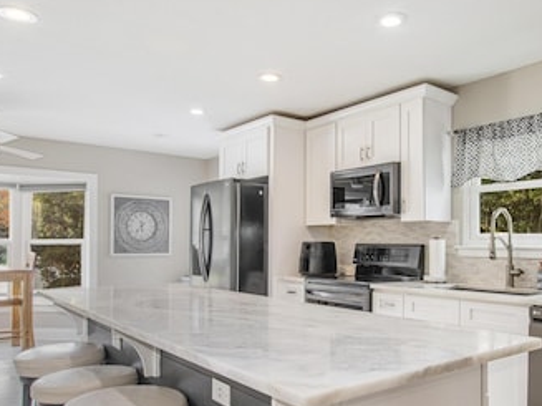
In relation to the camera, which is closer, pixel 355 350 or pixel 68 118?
pixel 355 350

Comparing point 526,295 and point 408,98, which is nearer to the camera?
point 526,295

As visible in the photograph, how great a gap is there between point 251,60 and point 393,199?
4.63 feet

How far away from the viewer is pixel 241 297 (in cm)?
257

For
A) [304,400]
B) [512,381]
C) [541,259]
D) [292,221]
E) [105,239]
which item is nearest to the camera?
[304,400]

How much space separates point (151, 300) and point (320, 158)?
255 centimetres

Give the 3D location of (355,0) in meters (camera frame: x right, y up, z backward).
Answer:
(0.44, 1.01, -2.58)

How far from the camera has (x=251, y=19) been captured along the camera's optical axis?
286cm

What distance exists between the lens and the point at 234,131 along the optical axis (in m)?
5.21

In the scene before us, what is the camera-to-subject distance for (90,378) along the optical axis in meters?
2.09

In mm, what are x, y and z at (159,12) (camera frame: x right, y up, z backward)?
(-563, 990, -2831)

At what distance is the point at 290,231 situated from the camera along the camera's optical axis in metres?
4.62

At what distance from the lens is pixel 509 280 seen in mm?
3127

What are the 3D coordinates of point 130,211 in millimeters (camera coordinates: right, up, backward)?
(-1776, -133, -6741)

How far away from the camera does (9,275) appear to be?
5541mm

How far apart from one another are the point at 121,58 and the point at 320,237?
233cm

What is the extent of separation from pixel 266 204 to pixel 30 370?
2534mm

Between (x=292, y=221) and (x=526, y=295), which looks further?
(x=292, y=221)

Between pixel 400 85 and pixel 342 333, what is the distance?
274cm

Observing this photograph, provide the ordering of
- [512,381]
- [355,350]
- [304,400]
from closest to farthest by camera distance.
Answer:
1. [304,400]
2. [355,350]
3. [512,381]

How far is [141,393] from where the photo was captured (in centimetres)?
177

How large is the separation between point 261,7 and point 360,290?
1988 mm

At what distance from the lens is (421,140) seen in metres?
3.61
